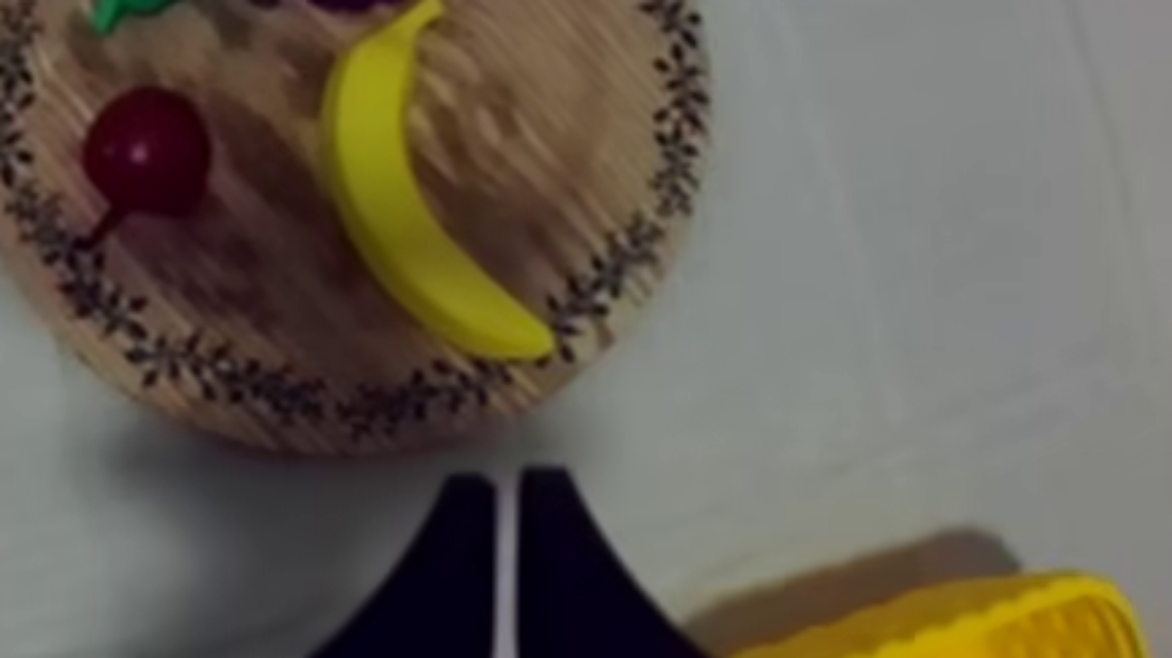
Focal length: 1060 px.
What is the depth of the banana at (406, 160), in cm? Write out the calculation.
Actual size ≈ 12.5 cm
Edge pixels: (365, 37), (470, 353)
Size in the image = √((470 − 365)² + (353 − 37)²) = 333 px
Depth = focal length × actual size ÷ size in the image = 1060 × 12.5 ÷ 333 = 39.8 cm
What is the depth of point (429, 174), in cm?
41.2
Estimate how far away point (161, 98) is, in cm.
34.9
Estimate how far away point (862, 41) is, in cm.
47.4
